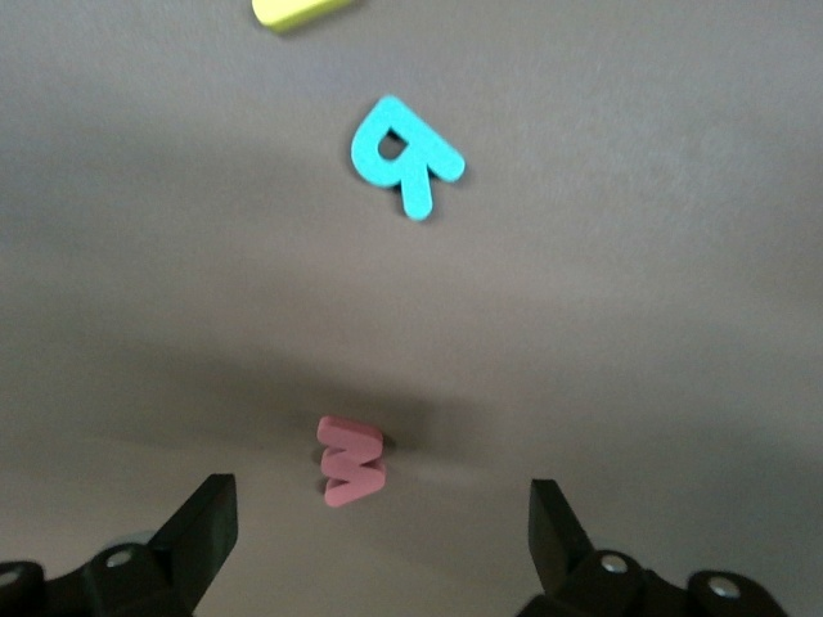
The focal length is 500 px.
How far is the small blue letter displaced vertically from the end effector's aim, in the end effector frame? -> 11.3 cm up.
How far do the fingertips need to slide left or right to match up with the small blue letter? -> 1.4 cm right.
Estimate the camera's range to the small blue letter. -> Around 15.7 cm.
